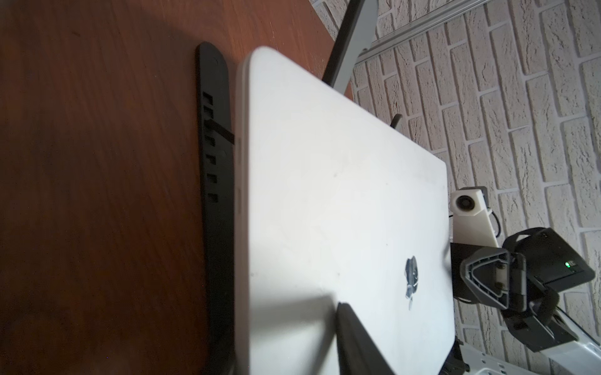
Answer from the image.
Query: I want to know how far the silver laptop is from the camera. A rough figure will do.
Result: 9 cm
